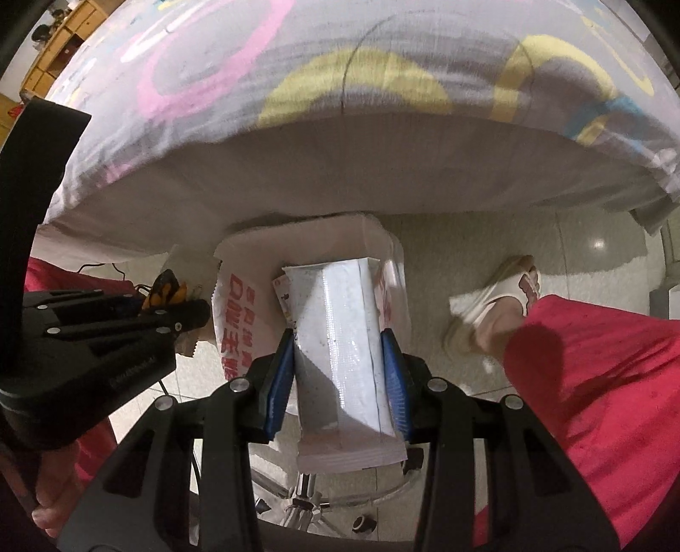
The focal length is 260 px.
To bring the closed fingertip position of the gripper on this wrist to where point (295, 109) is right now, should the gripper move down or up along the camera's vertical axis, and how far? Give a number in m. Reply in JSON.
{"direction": "up", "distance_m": 0.108}

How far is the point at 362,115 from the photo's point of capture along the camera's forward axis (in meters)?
0.104

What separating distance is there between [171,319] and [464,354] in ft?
1.649

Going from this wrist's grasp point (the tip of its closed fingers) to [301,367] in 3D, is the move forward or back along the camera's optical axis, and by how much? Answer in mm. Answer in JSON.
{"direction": "back", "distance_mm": 22}

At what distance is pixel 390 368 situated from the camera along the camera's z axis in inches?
3.73

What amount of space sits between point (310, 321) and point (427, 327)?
42.4 cm

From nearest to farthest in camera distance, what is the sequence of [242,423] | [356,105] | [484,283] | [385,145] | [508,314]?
[242,423], [356,105], [385,145], [508,314], [484,283]

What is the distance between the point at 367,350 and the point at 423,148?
11.4cm

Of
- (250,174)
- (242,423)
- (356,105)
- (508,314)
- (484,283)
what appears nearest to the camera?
(242,423)

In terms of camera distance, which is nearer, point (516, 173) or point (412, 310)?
point (516, 173)

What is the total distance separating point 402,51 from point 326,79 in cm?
3.6

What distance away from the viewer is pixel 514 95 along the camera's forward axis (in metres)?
0.089

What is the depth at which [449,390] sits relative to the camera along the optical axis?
71 mm

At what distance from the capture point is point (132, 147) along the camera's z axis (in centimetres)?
10.4

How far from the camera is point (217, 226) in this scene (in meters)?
0.289

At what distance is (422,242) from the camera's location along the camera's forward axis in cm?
50.6

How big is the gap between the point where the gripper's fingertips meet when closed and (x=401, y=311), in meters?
0.161

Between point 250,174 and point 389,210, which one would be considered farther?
point 389,210

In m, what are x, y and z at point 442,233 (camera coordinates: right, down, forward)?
(0.206, -0.079, 0.503)

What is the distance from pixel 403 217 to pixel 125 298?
0.491m

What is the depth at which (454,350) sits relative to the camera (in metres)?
0.468

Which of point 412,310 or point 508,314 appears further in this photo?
point 412,310

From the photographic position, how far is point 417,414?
67mm

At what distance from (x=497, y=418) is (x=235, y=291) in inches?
13.72

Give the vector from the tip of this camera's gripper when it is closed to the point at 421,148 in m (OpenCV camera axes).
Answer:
(0.045, -0.108, 0.004)

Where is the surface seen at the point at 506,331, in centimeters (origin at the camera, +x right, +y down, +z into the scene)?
(25.8, 9.2, 34.4)

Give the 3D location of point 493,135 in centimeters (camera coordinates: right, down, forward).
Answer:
(8.7, -7.8, 11.6)
